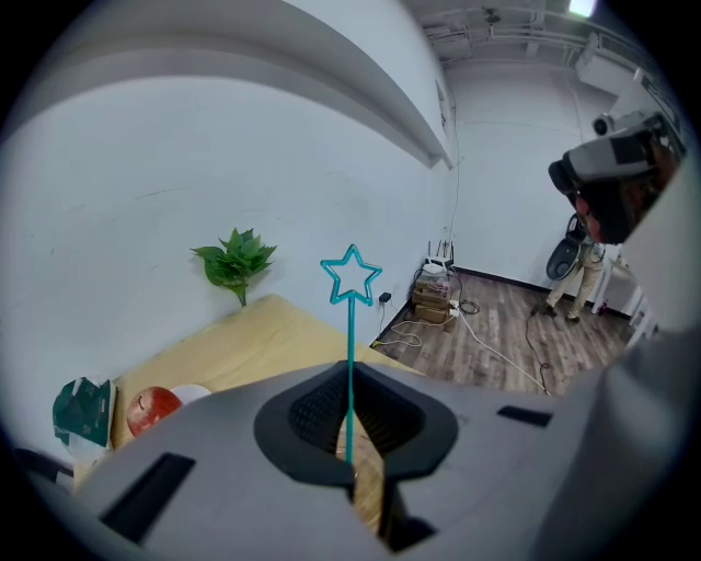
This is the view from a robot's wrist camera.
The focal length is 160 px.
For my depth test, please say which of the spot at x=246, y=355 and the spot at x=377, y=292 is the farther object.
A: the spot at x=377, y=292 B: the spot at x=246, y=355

A

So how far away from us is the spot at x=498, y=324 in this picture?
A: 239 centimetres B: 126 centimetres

B

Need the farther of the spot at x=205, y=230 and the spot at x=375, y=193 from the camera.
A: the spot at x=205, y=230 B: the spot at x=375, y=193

B

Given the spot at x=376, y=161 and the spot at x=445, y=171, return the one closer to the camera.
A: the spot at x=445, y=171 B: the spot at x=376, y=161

B

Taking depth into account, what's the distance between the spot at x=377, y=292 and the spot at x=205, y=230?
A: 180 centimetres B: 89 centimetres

B

